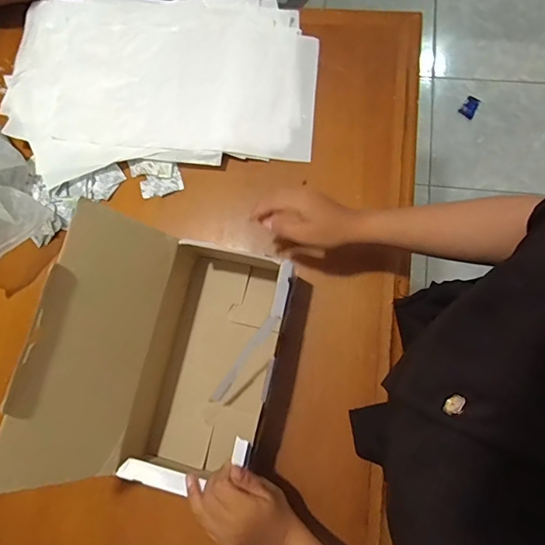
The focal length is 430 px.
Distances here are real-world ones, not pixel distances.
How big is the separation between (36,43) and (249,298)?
21.04 inches

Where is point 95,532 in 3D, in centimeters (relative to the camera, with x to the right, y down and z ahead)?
(-22.7, 33.2, 57.8)

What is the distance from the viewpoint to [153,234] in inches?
19.77

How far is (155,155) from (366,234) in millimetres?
355

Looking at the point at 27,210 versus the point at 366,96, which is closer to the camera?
the point at 27,210

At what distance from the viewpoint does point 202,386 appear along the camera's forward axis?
2.017 feet

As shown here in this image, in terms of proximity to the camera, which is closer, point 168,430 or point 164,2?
point 168,430

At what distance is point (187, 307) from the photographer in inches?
24.99

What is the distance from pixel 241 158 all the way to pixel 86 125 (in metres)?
0.244

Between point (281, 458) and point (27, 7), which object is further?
point (27, 7)

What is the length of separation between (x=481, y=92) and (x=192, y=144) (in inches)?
46.35

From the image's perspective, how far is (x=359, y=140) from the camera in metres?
0.660

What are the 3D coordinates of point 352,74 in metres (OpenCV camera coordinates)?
(0.127, -0.315, 0.668)

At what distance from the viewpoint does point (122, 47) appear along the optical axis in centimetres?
67.1

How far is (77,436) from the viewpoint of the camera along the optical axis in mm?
437

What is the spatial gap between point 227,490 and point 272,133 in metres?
0.477

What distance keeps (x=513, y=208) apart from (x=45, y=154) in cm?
63.6

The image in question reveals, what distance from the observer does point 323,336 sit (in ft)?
1.992

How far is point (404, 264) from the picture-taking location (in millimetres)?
615

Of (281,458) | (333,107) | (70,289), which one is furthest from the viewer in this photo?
(333,107)

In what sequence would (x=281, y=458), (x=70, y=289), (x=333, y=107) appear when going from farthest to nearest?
(x=333, y=107) → (x=281, y=458) → (x=70, y=289)

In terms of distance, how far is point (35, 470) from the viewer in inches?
16.44

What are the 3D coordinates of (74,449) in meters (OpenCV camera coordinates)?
(-0.195, 0.172, 0.436)
